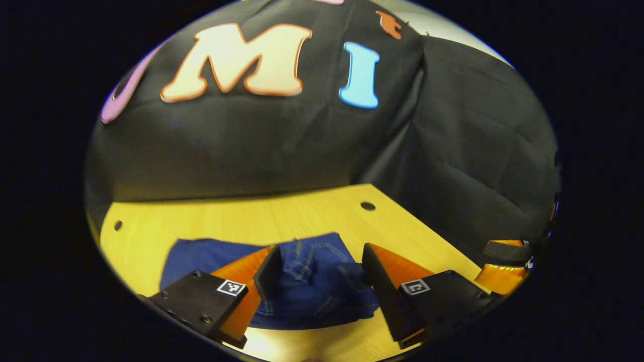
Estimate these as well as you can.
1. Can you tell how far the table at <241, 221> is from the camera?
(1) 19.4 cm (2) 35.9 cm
2
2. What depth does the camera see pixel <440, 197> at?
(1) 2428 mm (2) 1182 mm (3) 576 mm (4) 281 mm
3
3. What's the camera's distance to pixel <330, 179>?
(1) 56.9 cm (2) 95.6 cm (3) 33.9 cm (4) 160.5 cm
1
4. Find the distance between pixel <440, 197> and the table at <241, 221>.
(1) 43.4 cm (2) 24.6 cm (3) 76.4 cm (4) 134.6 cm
3
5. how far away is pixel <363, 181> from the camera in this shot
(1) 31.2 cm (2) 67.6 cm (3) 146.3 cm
2
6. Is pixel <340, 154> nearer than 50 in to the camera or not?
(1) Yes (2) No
1
